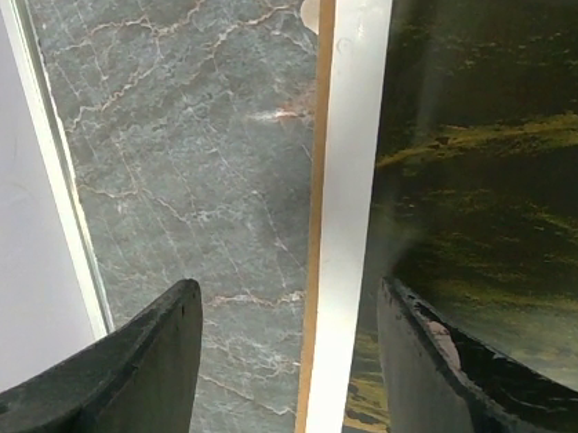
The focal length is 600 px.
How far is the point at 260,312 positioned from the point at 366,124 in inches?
2.97

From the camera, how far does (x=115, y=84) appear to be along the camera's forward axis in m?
0.18

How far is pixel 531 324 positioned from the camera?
133mm

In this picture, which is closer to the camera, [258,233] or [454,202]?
[454,202]

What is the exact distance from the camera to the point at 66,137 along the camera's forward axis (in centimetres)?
20.5

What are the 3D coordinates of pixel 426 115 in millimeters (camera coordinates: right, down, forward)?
(30, -22, 127)

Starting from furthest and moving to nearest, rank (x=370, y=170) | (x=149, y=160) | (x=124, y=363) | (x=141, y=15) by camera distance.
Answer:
(x=149, y=160)
(x=141, y=15)
(x=370, y=170)
(x=124, y=363)

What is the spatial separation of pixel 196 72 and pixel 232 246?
0.05m

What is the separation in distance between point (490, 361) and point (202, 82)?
0.350 feet

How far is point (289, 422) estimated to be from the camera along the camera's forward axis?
200 mm

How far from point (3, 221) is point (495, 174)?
0.791 feet

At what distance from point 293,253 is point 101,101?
0.08 m

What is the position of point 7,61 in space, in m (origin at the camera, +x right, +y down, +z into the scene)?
(-0.129, -0.071, 0.274)

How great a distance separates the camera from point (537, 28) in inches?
4.27

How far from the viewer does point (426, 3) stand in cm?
11.8

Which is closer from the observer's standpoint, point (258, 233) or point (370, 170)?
point (370, 170)

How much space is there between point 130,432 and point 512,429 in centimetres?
5.3

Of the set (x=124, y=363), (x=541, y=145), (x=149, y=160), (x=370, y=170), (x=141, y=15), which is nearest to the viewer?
(x=124, y=363)

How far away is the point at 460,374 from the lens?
8.7 cm

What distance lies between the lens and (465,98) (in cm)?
12.1

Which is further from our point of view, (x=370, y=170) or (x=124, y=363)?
(x=370, y=170)

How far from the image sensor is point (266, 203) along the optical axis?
166 mm

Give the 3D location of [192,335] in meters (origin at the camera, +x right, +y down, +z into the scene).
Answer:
(-0.022, 0.027, 0.134)
